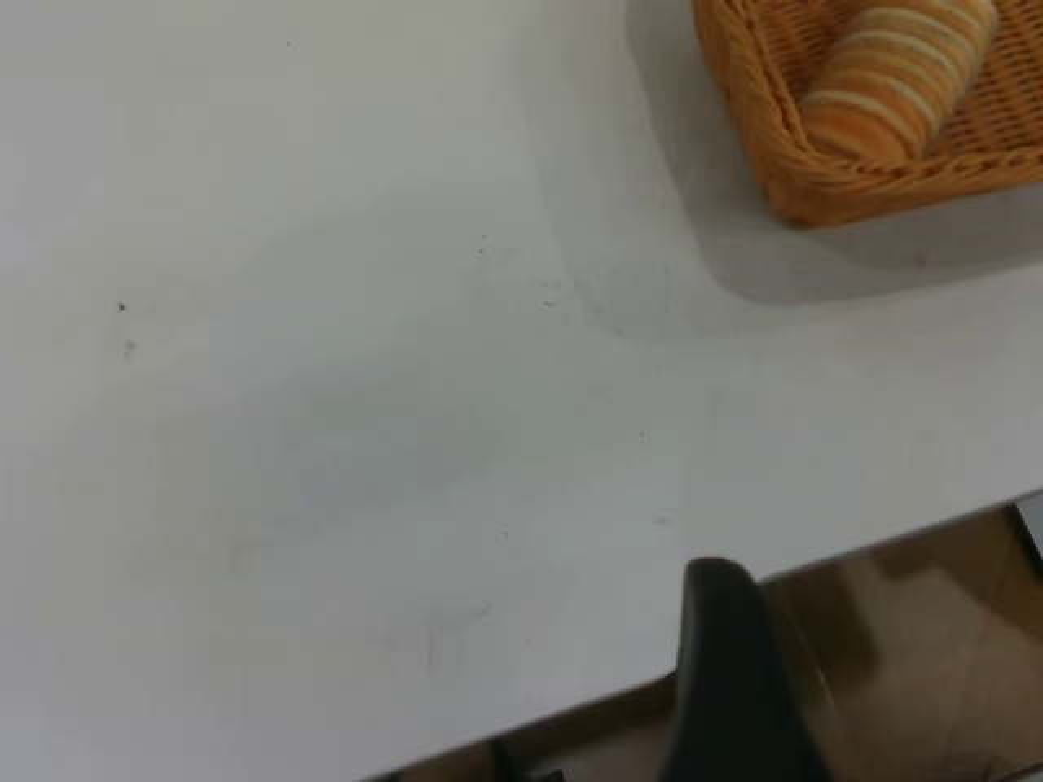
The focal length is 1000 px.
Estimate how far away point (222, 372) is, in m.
0.443
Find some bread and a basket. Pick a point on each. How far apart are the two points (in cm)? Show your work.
Bread: pixel (906, 57), depth: about 43.6 cm
Basket: pixel (752, 69), depth: about 40.6 cm
Difference in the image plane: about 7.5 cm
Depth difference = 43.6 - 40.6 = 3.0 cm
Total distance = sqrt(difference in the image plane^2 + depth difference^2) = sqrt(7.5^2 + 3.0^2) = 8.1 cm
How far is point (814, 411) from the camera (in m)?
0.450
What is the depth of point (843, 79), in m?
0.432
